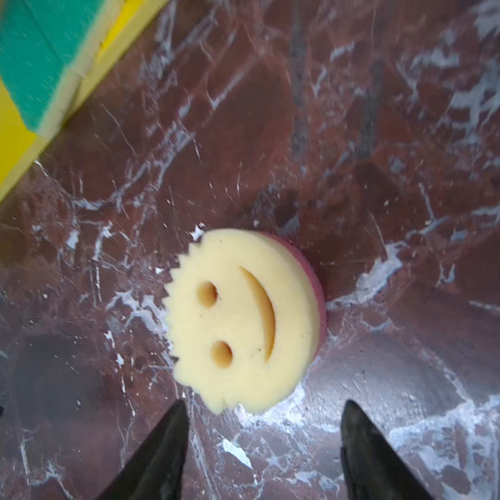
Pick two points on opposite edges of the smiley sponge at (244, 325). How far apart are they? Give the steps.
Actual size ≈ 9.7 cm
Edge pixels: (242, 230), (247, 410)
Size in pixels = √((247 − 242)² + (410 − 230)²) = 180 px
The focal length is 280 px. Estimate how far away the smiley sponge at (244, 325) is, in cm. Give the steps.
Depth = focal length × actual size ÷ size in pixels = 280 × 9.7 ÷ 180 = 15.1 cm
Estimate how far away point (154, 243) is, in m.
0.240
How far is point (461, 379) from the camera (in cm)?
14.9
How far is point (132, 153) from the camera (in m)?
0.248
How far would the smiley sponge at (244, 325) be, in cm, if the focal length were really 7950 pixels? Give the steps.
Depth = focal length × actual size ÷ size in pixels = 7950 × 9.7 ÷ 180 = 428.4 cm
